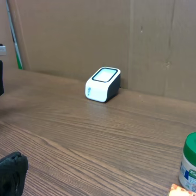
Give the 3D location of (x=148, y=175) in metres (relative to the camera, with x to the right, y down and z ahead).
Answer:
(0.092, 0.141, 0.314)

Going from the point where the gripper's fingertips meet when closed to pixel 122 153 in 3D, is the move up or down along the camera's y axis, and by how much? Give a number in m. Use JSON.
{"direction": "down", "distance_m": 0.083}

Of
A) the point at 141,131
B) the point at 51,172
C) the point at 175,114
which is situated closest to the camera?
the point at 51,172

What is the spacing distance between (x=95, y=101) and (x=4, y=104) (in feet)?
0.99

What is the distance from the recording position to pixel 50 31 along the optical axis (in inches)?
33.54

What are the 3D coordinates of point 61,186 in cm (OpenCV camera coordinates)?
(-6.2, 15.1, 30.9)

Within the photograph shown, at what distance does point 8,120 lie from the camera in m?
0.52

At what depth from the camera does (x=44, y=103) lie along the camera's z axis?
619mm

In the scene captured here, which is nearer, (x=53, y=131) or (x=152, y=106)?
(x=53, y=131)

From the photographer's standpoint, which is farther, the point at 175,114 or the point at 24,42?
the point at 24,42

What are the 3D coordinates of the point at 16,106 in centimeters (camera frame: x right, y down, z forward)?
(-26.4, 2.6, 61.1)

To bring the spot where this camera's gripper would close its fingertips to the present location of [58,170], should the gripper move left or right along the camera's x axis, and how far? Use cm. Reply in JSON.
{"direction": "left", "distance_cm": 8.4}

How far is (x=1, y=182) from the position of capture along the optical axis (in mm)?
82

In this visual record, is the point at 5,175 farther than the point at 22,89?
No

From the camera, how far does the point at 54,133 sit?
0.45 metres

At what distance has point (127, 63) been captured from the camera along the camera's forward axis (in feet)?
2.17

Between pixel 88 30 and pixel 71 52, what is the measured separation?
14.1 cm

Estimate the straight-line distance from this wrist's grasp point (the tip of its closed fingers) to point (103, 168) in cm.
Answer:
26.2

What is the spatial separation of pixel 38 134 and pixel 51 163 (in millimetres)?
117

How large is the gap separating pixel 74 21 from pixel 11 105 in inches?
16.10

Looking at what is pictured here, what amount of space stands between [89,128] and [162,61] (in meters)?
0.34

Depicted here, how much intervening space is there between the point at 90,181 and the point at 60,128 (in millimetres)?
190

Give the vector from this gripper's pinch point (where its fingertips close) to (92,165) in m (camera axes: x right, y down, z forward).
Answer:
(-0.021, 0.097, 0.254)

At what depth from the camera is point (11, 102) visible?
636 mm

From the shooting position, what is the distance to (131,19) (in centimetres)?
59.4

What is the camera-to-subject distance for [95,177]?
1.046 feet

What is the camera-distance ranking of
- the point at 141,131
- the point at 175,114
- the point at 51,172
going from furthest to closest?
the point at 175,114, the point at 141,131, the point at 51,172
